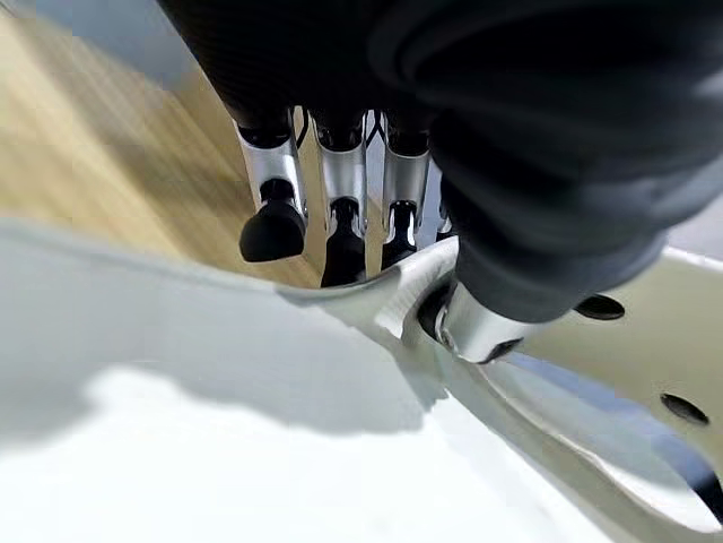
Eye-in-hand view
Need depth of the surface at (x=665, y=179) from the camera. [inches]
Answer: It's roughly 2in from the lens.
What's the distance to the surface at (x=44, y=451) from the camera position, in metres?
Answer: Estimated at 0.07m.
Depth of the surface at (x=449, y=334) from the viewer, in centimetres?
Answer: Its depth is about 10cm.
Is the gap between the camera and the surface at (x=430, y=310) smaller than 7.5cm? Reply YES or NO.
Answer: NO
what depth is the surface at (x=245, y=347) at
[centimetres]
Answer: Somewhere near 10cm.
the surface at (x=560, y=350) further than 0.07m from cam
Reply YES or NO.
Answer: YES
